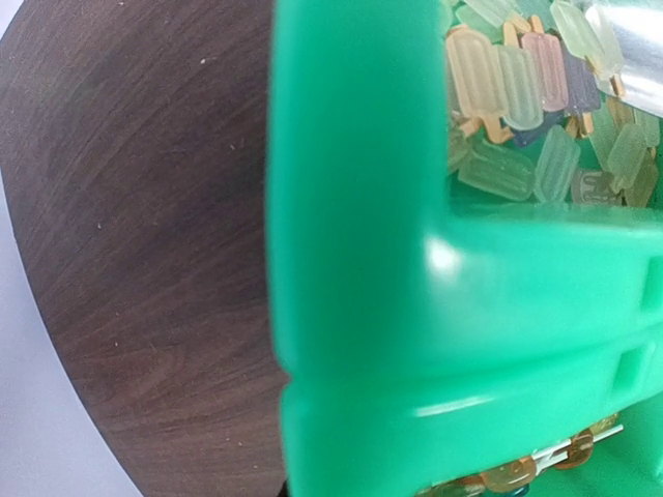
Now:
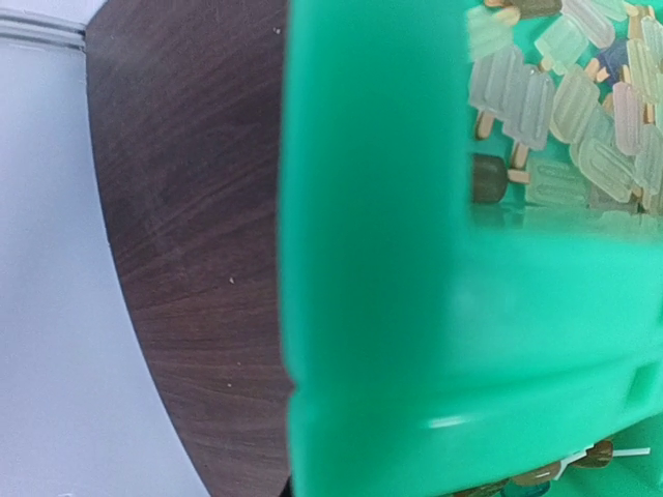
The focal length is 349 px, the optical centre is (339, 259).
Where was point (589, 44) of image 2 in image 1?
out of view
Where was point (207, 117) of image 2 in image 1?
[75, 90]
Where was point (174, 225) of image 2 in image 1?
[57, 194]
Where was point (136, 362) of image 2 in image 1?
[49, 355]
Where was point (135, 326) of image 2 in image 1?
[43, 316]
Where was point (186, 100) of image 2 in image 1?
[61, 84]
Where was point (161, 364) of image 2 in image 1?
[66, 348]
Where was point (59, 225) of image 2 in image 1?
out of view
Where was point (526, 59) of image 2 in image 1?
out of view
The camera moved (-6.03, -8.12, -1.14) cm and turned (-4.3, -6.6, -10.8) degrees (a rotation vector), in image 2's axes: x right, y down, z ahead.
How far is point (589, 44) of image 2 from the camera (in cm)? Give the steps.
In image 1: out of view, so can't triangulate
Estimated depth: about 8.7 cm
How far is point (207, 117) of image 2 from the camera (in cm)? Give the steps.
In image 1: (75, 90)
Lens distortion: too large to triangulate
Estimated depth: about 21.2 cm
